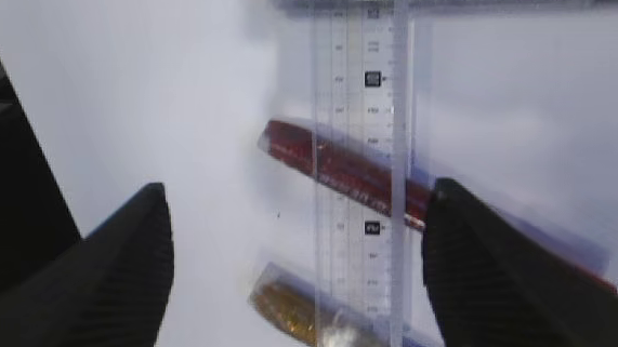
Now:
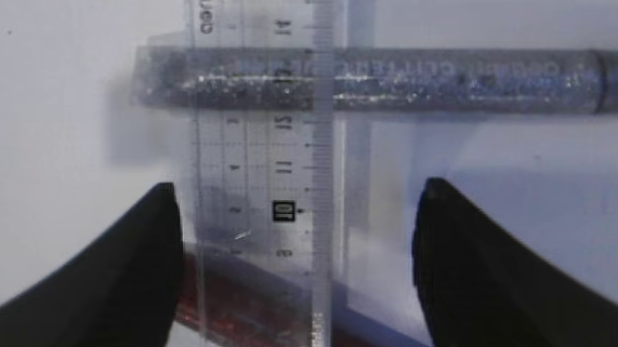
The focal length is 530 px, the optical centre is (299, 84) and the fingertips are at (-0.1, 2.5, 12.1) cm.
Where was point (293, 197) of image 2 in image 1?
[379, 68]
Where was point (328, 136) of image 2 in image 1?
[404, 24]
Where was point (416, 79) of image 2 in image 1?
out of view
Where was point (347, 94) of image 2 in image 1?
out of view
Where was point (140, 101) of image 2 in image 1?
[273, 6]
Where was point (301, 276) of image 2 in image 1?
[384, 126]
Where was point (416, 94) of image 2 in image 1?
out of view
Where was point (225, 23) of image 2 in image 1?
out of view
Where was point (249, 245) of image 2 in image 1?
[348, 105]
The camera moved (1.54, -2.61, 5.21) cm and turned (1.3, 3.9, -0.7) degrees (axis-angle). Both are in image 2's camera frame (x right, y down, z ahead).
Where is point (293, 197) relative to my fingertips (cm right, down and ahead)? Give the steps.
Same point in image 1: (379, 68)
Lens distortion: small
With the camera's turn undone = (379, 68) rotated by (-1.3, -3.9, 0.7) degrees = (343, 81)
Disparity in y = 81 − 197 = -116 px
Pixels from centre = 81 − 84 = -3 px
Depth = (focal length × move down − pixels from centre × move ahead) / disparity = (530 × (-2.61) − (-3) × 5.21) / (-116) = (-1383.3 − (-15.63)) / (-116) = -1367.67 / (-116) = 11.8 cm
Right of the camera = (x − centre x) × depth / focal length = (293 − 299) × 11.8 / 530 = -0.1 cm
Down from the camera = (y − centre y) × depth / focal length = (197 − 84) × 11.8 / 530 = 2.5 cm
Offset = (right, down, depth) − fingertips = (-0.1, 2.5, 11.8) − (-0.1, 2.5, 12.1) = (0.0, 0.0, -0.3) cm
Is that point where the fingertips would close? yes
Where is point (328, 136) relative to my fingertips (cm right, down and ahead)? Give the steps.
Same point in image 1: (404, 24)
Lens distortion: small
With the camera's turn undone = (404, 24) rotated by (-1.3, -3.9, 0.7) degrees = (367, 38)
Disparity in y = 38 − 136 = -98 px
Pixels from centre = 38 − 84 = -46 px
Depth = (focal length × move down − pixels from centre × move ahead) / disparity = (530 × (-2.61) − (-46) × 5.21) / (-98) = (-1383.3 − (-239.66)) / (-98) = -1143.64 / (-98) = 11.7 cm
Right of the camera = (x − centre x) × depth / focal length = (328 − 299) × 11.7 / 530 = 0.6 cm
Down from the camera = (y − centre y) × depth / focal length = (136 − 84) × 11.7 / 530 = 1.1 cm
Offset = (right, down, depth) − fingertips = (0.6, 1.1, 11.7) − (-0.1, 2.5, 12.1) = (0.7, -1.4, -0.4) cm
Is that point where the fingertips would close? maybe
